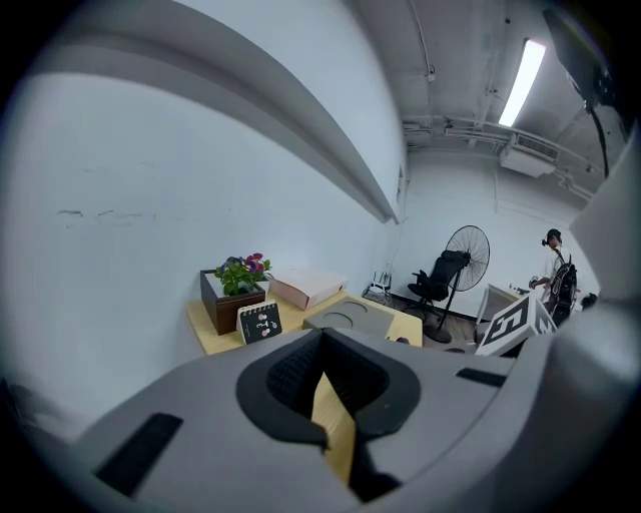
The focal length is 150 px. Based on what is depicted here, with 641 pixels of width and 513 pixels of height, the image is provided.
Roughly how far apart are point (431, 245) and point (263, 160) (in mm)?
2962

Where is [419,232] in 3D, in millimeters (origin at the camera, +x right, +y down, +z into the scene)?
(1837, -445, 2523)

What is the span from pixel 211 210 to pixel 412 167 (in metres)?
3.42

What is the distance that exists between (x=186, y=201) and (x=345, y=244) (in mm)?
1024

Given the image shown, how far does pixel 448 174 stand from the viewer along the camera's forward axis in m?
2.12

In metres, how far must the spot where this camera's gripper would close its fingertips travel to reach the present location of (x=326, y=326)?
0.26

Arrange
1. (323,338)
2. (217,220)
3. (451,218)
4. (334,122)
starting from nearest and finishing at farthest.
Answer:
(323,338)
(217,220)
(334,122)
(451,218)

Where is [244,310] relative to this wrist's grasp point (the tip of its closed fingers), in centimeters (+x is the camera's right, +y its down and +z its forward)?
(-17.5, 6.4, 19.1)

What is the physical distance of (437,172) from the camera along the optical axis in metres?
2.23

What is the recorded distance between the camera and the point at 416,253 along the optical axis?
2.58 m

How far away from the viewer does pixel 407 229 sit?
264.3cm

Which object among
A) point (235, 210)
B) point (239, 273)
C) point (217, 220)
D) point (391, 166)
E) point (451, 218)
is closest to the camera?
point (239, 273)

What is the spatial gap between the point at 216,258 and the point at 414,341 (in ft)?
2.23

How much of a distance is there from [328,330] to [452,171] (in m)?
3.54

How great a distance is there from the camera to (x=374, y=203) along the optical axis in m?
1.58

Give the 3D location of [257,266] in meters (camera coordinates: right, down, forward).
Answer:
(-0.203, 0.030, 0.466)

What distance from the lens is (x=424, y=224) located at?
2468mm

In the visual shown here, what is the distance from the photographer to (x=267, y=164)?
496mm

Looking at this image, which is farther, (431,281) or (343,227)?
(431,281)

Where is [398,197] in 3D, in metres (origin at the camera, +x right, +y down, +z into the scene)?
(1.209, -0.923, 2.133)

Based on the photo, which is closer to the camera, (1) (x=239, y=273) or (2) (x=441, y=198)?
(1) (x=239, y=273)

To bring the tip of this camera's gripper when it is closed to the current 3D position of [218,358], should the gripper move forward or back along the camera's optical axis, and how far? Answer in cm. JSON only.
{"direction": "back", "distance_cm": 4.8}

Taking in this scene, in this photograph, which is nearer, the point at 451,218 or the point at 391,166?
the point at 391,166

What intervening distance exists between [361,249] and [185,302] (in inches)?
56.78

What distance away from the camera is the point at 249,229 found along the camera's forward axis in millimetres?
509

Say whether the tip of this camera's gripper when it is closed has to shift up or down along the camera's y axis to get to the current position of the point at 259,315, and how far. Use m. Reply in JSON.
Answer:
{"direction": "down", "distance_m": 0.083}

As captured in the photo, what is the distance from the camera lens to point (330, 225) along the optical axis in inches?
37.06
